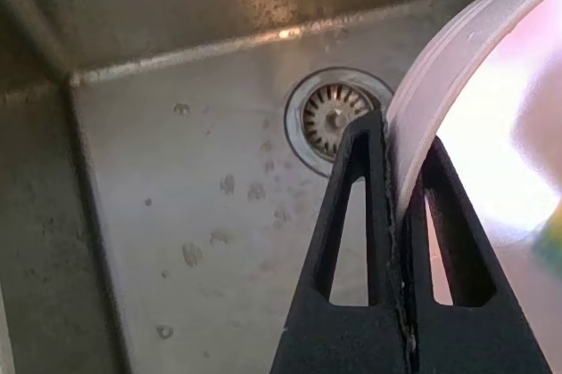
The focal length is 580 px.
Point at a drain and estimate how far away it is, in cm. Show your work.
Position in the image: (337, 93)
Edges: (294, 151), (361, 72)
Span in pixels = √((361 - 294)² + (151 - 72)²) = 104 px
Actual span ≈ 10.1 cm
Depth = focal length × actual span / span in pixels = 580 × 10.1 / 104 = 56.3 cm
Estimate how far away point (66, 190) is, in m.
0.437
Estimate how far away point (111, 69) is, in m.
0.514
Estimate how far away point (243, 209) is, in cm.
50.6
